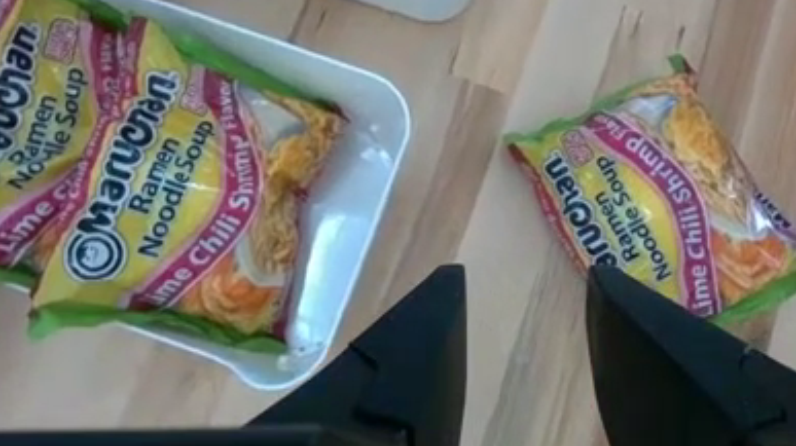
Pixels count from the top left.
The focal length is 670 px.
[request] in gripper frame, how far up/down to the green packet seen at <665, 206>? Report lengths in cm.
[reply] 7.0cm down
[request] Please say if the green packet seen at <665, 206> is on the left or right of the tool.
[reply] right
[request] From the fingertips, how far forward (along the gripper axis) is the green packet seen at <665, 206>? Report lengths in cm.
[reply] approximately 21.1cm
